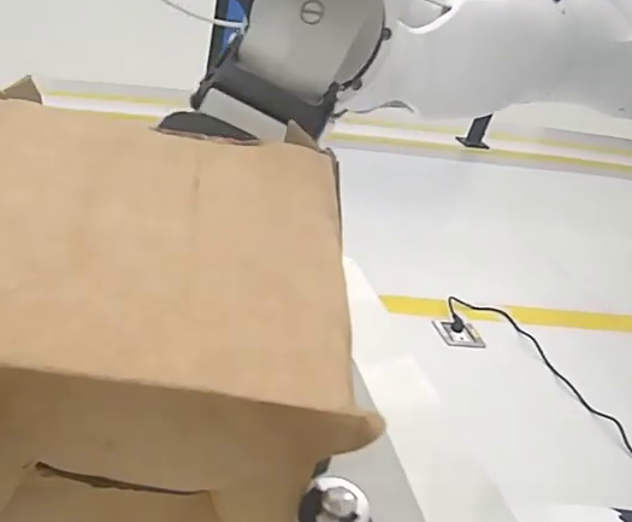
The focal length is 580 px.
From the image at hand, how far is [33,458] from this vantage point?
83 millimetres

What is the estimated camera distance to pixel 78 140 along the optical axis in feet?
0.375

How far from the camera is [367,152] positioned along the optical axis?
3212 mm

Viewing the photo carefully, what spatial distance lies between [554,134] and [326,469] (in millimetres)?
4266

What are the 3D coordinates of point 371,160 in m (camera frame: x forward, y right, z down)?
(3.097, 0.248, -0.473)

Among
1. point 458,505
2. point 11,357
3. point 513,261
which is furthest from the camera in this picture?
point 513,261

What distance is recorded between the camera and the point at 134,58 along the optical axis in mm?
2961

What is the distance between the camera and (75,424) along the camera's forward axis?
0.264 ft

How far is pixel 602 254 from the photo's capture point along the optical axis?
8.809ft

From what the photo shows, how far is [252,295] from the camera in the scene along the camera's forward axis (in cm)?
9.7

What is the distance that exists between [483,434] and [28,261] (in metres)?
1.558

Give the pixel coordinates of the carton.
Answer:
(127, 280)

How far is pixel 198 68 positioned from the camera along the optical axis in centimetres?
308.1

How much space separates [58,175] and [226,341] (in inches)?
1.89

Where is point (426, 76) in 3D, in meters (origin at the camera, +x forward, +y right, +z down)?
(0.401, 0.063, -0.109)

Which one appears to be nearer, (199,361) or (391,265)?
(199,361)

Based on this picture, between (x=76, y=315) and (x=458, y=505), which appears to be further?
(x=458, y=505)

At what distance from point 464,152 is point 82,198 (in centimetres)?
351.9
